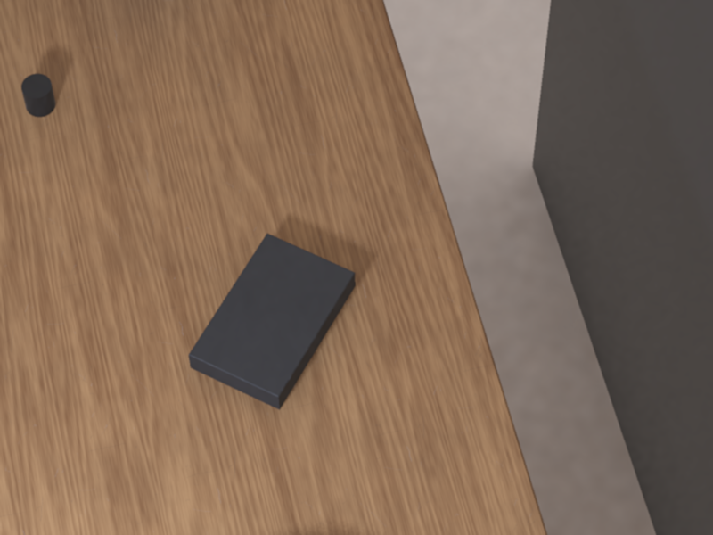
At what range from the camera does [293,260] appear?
75.74 inches

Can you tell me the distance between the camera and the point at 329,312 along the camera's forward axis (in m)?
1.896

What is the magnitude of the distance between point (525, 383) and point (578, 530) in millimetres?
223

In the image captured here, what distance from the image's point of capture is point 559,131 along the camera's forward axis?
2862mm

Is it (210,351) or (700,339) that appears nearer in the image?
(210,351)

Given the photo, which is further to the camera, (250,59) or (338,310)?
(250,59)

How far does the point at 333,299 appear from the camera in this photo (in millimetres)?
1903

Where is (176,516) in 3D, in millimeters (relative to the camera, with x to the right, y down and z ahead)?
(-152, 211, 1824)

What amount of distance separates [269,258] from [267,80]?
215mm

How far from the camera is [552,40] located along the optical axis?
110.00 inches

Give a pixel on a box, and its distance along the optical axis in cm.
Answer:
(272, 321), 189.2 cm

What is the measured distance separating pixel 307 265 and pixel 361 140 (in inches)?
6.35

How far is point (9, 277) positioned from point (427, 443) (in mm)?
411

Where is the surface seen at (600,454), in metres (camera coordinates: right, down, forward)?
(0.322, 0.247, 2.845)

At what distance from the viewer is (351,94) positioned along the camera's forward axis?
6.722 ft

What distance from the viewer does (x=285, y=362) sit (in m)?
1.871

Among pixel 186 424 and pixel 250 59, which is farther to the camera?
pixel 250 59

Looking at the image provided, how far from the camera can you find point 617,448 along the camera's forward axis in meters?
2.849
